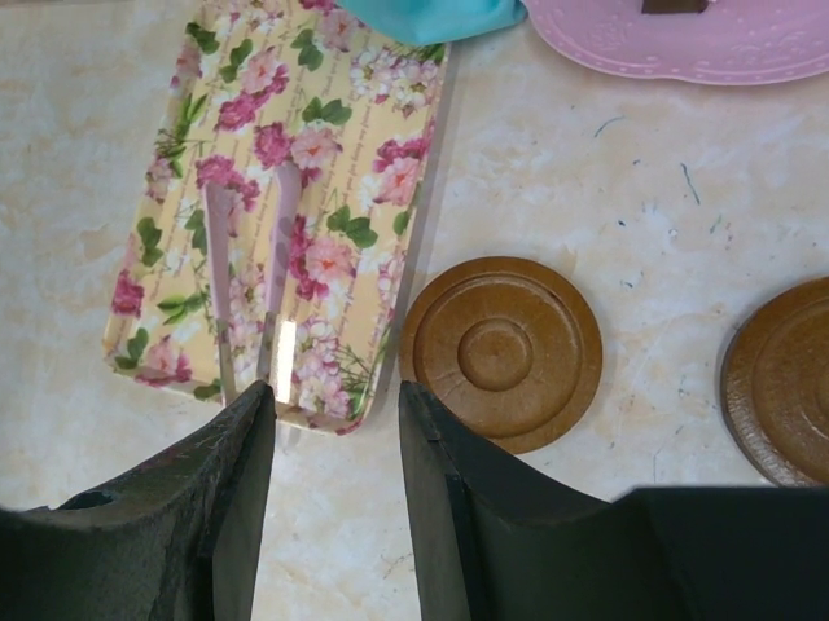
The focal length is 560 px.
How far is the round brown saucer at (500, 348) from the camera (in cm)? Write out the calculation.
True size ≈ 10.6 cm
Opposite edges: (429, 286), (587, 406)
Size in pixels = sqrt((587 - 429)^2 + (406 - 286)^2) = 198 px
Depth = focal length * true size / size in pixels = 560 * 10.6 / 198 = 30.0 cm
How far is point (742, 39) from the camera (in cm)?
28.9
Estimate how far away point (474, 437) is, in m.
0.102
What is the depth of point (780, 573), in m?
0.031
